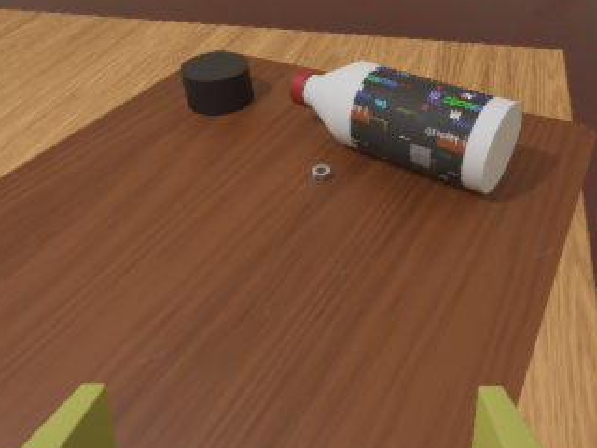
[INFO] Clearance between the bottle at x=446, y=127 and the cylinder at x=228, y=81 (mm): 61
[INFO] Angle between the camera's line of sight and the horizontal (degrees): 41
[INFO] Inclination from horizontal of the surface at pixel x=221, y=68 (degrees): 0
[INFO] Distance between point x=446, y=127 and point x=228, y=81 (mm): 213
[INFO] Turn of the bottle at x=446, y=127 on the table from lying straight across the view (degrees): 39
